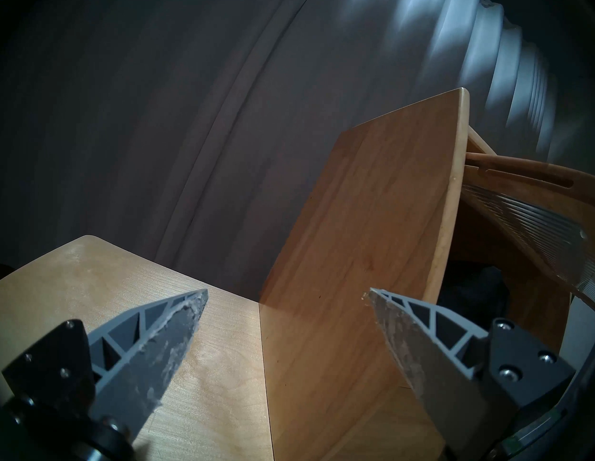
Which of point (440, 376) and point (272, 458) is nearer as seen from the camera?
point (440, 376)

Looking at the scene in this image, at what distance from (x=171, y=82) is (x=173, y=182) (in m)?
0.400

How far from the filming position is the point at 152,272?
38.8 centimetres

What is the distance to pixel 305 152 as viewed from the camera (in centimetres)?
100.6

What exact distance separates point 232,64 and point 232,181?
1.549ft

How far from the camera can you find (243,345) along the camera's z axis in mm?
339

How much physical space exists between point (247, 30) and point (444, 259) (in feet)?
3.692

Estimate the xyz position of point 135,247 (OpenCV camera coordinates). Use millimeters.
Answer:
(-690, 75, 921)

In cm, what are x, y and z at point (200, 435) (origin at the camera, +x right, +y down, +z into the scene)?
(-9.0, 19.2, 18.2)

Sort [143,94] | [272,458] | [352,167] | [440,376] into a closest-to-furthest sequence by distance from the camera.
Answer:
1. [440,376]
2. [272,458]
3. [352,167]
4. [143,94]

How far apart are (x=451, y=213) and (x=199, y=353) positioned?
1.040 feet

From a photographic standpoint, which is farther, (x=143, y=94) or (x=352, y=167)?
(x=143, y=94)

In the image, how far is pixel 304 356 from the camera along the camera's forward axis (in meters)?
0.237

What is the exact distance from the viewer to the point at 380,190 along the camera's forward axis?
0.794 ft

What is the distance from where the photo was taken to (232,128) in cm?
91.4

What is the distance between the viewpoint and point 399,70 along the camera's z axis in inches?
40.62

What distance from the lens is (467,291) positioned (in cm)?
25.1

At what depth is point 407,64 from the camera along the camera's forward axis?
3.390ft

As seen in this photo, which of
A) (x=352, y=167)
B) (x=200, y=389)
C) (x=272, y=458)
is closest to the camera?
(x=272, y=458)

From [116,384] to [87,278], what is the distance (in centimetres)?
34.6

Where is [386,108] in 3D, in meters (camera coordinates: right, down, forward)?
(0.429, -0.583, 1.054)

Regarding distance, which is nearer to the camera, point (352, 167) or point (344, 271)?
point (344, 271)

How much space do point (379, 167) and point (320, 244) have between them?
12.8 centimetres
